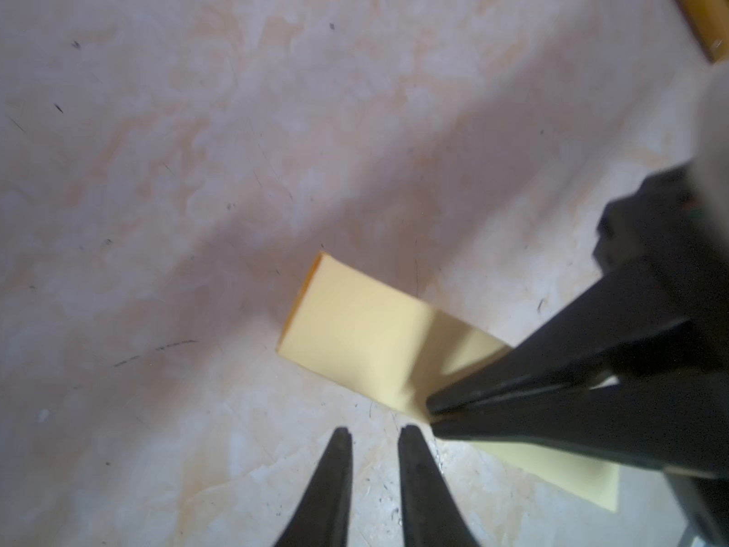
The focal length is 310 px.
the box at (358, 332) depth estimate = 11.7 cm.
sensor-to-point (365, 45) distance = 26.6 cm.
point (193, 395) camera range = 20.0 cm.
more remote of point (469, 216) and point (717, 273) = Point (469, 216).
closest between point (487, 105) and point (236, 138) = Point (236, 138).
the box at (358, 332) → point (365, 45) length = 25.4 cm.
distance between point (469, 216) and point (717, 273) = 18.5 cm.
measured distance point (236, 138) to point (72, 26) = 13.3 cm.
